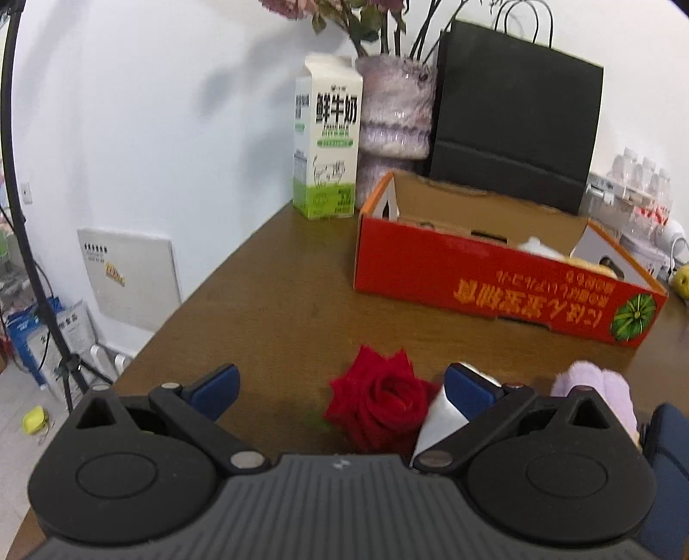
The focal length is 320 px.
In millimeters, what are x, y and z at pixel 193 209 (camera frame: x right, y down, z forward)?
(-337, -175, 655)

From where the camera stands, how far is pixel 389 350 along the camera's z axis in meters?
0.23

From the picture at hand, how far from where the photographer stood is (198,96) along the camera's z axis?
0.52m

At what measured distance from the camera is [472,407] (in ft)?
0.35

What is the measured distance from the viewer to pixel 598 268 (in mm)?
266

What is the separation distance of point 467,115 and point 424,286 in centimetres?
28.9

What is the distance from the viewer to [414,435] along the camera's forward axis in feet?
0.47

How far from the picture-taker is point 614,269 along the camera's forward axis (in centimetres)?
30.3

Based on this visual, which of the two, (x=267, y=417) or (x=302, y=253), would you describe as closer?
(x=267, y=417)

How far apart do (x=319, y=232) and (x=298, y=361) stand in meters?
0.22

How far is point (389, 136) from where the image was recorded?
1.320 feet

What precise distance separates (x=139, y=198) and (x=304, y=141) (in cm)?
52.8

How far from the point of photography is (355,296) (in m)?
0.28

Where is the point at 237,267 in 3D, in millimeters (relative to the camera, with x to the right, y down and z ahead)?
(-106, -20, 309)

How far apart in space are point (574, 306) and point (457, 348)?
0.406 feet

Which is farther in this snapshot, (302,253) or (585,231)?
(585,231)

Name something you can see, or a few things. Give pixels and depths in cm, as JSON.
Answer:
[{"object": "red rose", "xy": [379, 405], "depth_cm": 14.4}]

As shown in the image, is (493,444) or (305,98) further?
(305,98)
